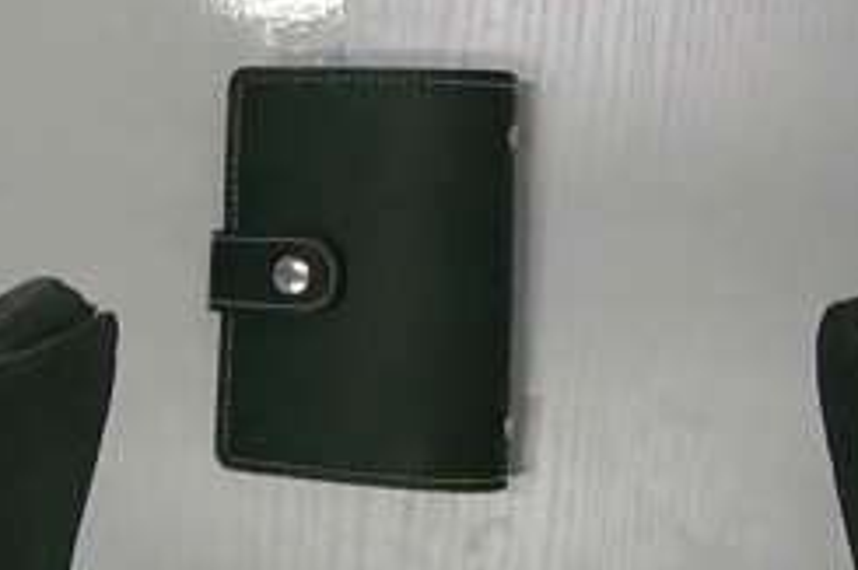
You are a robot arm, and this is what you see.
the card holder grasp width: 3 inches
